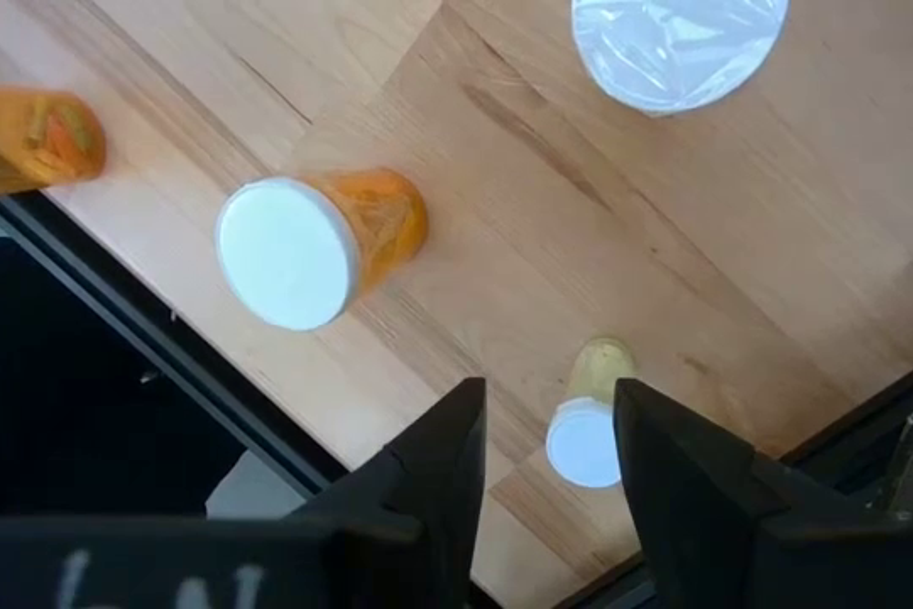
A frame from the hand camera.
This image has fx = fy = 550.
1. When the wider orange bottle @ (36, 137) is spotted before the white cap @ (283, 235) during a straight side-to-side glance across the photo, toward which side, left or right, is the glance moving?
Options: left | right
right
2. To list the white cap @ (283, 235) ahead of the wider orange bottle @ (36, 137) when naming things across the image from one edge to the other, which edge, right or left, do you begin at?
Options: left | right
right
